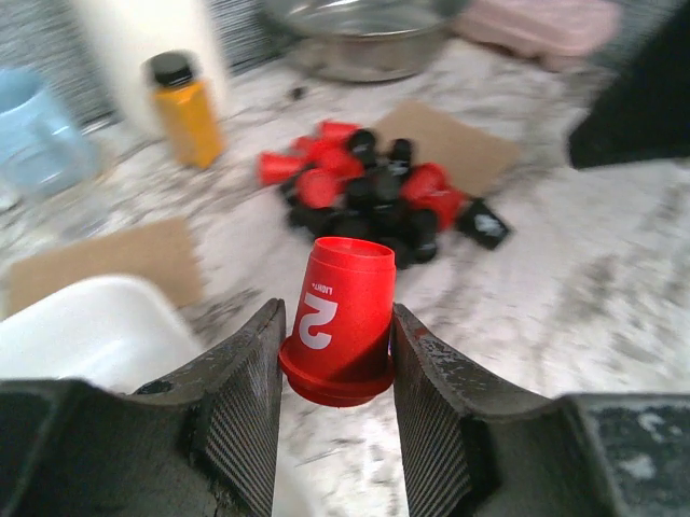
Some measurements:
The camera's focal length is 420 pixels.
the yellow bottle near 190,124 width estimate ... 0.05 m
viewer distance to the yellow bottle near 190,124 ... 0.40 m
